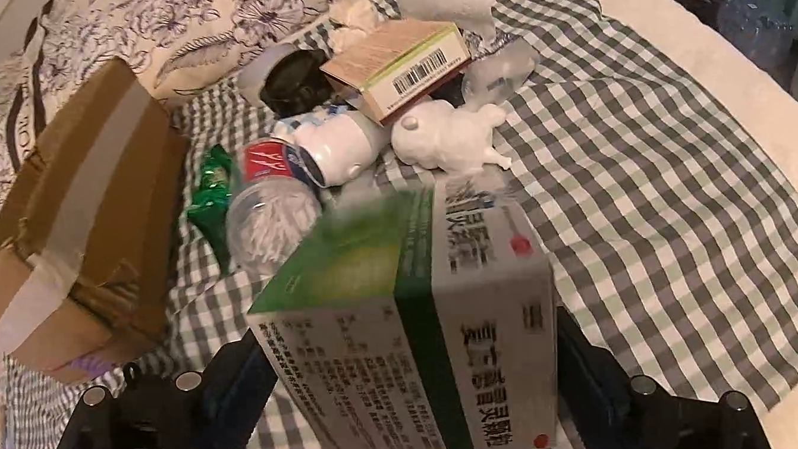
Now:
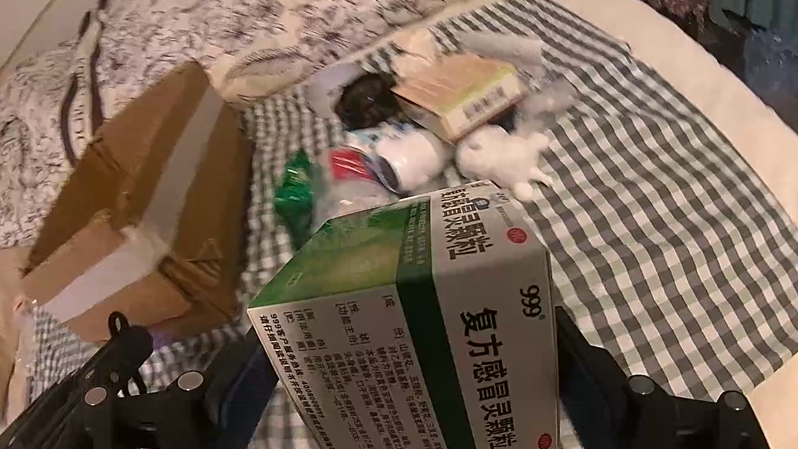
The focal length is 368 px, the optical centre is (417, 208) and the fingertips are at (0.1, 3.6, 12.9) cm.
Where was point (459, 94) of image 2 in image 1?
[389, 64]
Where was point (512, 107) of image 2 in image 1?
[458, 76]
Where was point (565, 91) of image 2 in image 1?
[524, 54]
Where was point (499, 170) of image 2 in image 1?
[443, 153]
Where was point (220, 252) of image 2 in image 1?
[137, 271]
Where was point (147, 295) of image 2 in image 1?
[74, 324]
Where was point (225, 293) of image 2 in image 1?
[152, 315]
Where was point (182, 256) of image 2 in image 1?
[92, 280]
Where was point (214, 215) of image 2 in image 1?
[134, 229]
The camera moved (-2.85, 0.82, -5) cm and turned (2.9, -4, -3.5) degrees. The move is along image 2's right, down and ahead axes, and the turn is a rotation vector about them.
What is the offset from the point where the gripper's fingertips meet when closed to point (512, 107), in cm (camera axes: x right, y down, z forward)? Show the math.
In image 1: (458, 76)
Lens distortion: too large to triangulate
Depth ≈ 29.4 cm
Right of the camera ≈ 8.0 cm
Down from the camera ≈ -8.4 cm
Offset = (right, down, depth) - fingertips = (8.0, -8.4, 29.4) - (0.1, 3.6, 12.9) = (7.9, -12.0, 16.5) cm
Between the fingers? no
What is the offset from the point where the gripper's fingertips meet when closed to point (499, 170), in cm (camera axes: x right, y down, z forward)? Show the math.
In image 1: (443, 153)
Lens distortion: small
Without the rotation = (443, 153) rotated by (-2.9, 4, 3.5) degrees = (471, 174)
Disparity in x = 471 - 499 = -28 px
Pixels from centre = 471 - 417 = 54 px
Depth = (focal length * move right - pixels from centre * move ahead) / disparity = (368 * (-2.85) - 54 * (-5)) / (-28) = (-1048.8 - (-270)) / (-28) = -778.8 / (-28) = 27.8 cm
Right of the camera = (x - centre x) * depth / focal length = (499 - 417) * 27.8 / 368 = 6.2 cm
Down from the camera = (y - centre y) * depth / focal length = (170 - 208) * 27.8 / 368 = -2.9 cm
Offset = (right, down, depth) - fingertips = (6.2, -2.9, 27.8) - (0.1, 3.6, 12.9) = (6.1, -6.5, 14.9) cm
Between the fingers? no
